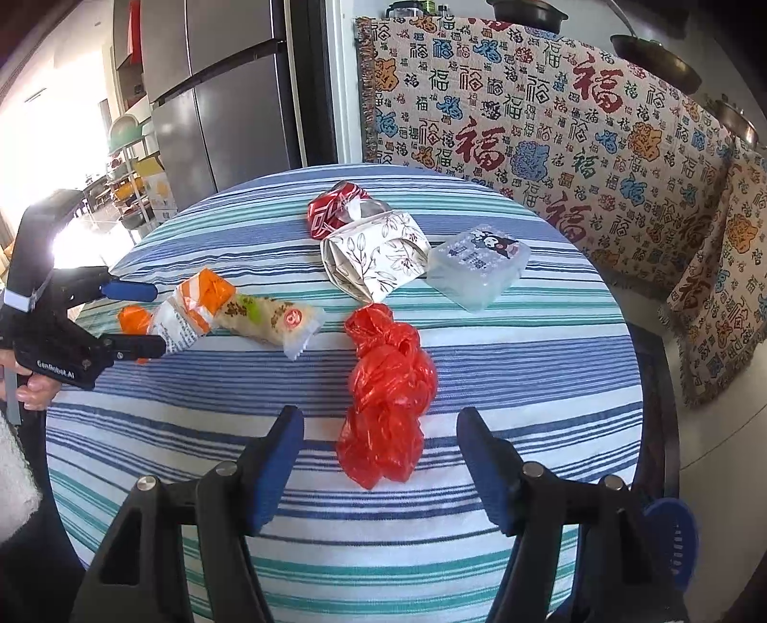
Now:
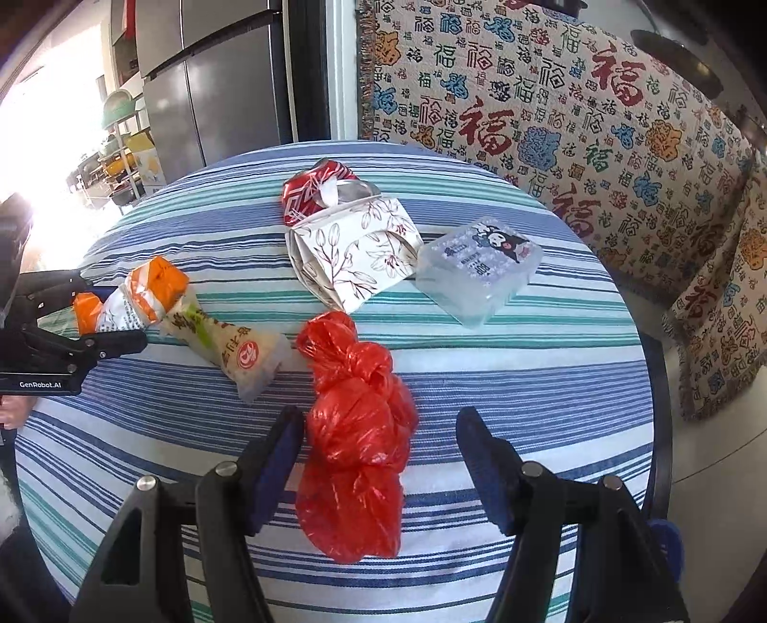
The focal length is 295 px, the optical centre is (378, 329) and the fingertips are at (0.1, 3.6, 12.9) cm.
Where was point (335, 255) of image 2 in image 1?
[364, 257]
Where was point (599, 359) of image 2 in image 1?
[586, 334]
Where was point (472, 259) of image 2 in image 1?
[471, 257]
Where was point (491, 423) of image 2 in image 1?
[495, 382]
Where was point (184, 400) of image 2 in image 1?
[233, 378]
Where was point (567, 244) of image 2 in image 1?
[554, 244]
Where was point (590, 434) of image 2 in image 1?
[582, 392]
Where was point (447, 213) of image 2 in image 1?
[449, 225]
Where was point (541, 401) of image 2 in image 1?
[537, 365]
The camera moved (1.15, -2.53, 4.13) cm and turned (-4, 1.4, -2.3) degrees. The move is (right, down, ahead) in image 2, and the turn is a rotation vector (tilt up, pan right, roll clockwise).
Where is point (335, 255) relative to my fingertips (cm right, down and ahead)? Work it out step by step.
Match in image 1: (364, 257)
Lens distortion: small
Corrected for the turn = (364, 257) rotated by (4, -1.4, 2.3) degrees = (360, 234)
Disparity in x = 360 - 335 = 25 px
Pixels from centre = 360 - 378 = -18 px
Depth = (focal length * move right - pixels from centre * move ahead) / disparity = (295 * 1.15 - (-18) * 4.13) / 25 = (339.25 - (-74.34)) / 25 = 413.59 / 25 = 16.5 cm
Right of the camera: about -2.5 cm
Down from the camera: about -4.3 cm
From the fingertips = (right, down, depth) - fingertips = (-2.5, -4.3, 16.5) - (0.1, 3.6, 12.9) = (-2.6, -7.9, 3.6) cm
Would closing now pinch that exact spot? no
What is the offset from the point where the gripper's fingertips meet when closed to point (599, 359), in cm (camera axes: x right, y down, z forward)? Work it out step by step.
Match in image 1: (586, 334)
Lens distortion: too large to triangulate
Depth by eye: about 16.9 cm
Right of the camera: about 16.0 cm
Down from the camera: about 2.1 cm
From the fingertips = (right, down, depth) - fingertips = (16.0, 2.1, 16.9) - (0.1, 3.6, 12.9) = (15.9, -1.5, 4.0) cm
Would closing now pinch that exact spot? no
